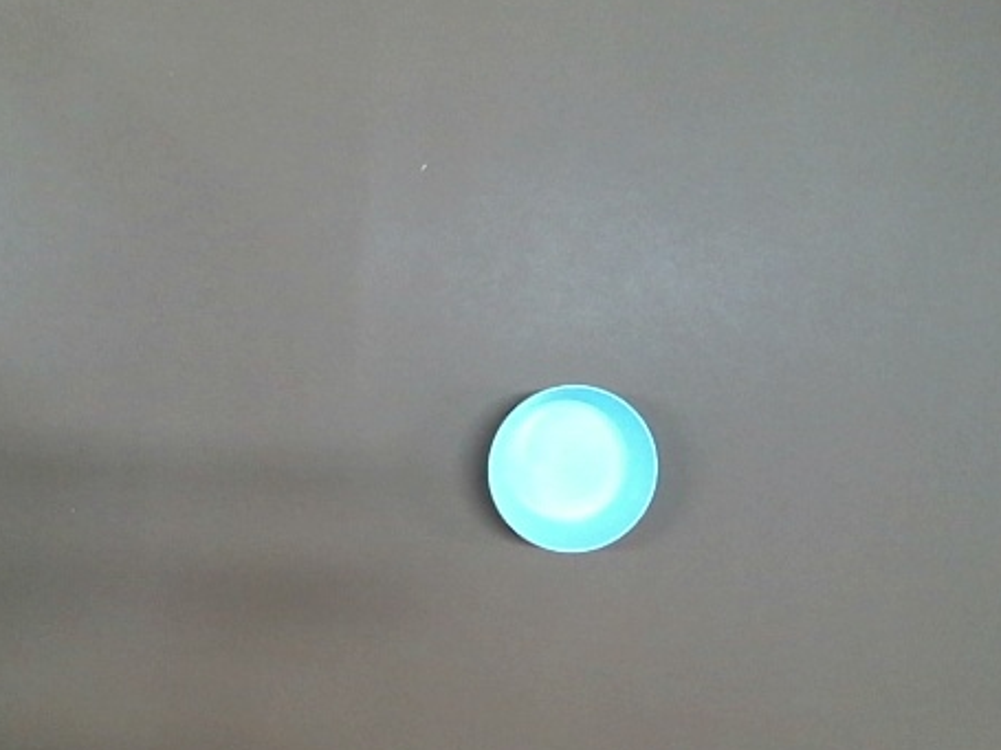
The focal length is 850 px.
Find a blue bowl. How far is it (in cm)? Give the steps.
Position in the image: (577, 473)
Endpoints: (487, 469), (658, 469)
Size in the image = 658 - 487 = 171 px
True size ≈ 12.3 cm
Depth = focal length × true size / size in the image = 850 × 12.3 / 171 = 61.1 cm
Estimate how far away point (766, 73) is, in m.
0.596
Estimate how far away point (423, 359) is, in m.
0.633
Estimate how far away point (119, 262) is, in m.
0.630
